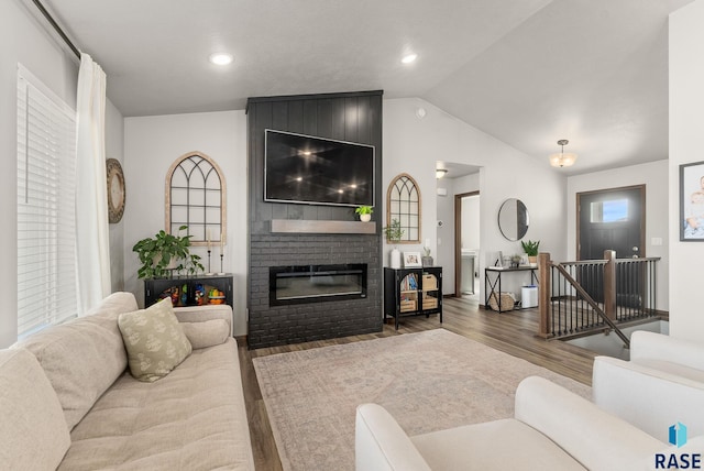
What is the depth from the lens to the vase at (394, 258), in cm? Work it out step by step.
Edge pixels: (395, 248), (395, 268)
Real size across the view ≈ 27.9 cm
Size in the image = 268 - 248 = 20 px
Focal length ≈ 360 px
Distance from the camera = focal length × real size / size in the image = 360 × 27.9 / 20 = 502.2 cm
